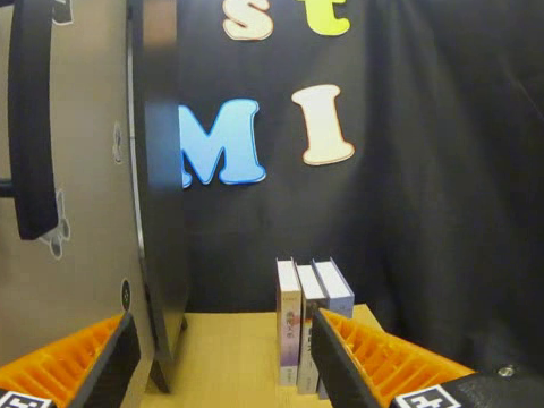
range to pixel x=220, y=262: 1045 mm.
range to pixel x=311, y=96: 1039 mm.
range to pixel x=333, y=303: 458 mm.
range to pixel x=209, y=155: 1024 mm.
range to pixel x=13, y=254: 145 mm.
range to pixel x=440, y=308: 837 mm.
